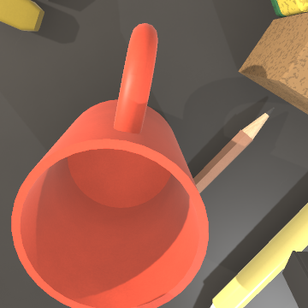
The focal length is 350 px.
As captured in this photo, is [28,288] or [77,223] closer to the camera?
[77,223]

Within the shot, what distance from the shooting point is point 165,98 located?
0.631ft

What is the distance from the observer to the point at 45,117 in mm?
192

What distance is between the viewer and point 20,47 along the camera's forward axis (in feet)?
0.592

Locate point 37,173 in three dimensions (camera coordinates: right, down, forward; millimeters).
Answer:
(-37, 6, 109)

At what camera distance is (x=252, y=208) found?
213mm

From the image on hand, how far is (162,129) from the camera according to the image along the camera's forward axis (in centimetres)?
15.2

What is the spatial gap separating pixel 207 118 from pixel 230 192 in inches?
1.81

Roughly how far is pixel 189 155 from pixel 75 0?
4.04 inches

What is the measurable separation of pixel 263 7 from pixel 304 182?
9.7 centimetres

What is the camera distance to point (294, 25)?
0.154m

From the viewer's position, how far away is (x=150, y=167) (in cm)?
19.9

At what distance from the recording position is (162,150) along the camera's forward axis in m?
0.115

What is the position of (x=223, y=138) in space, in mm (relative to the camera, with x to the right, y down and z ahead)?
(38, -8, 200)

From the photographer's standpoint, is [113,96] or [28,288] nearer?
[113,96]
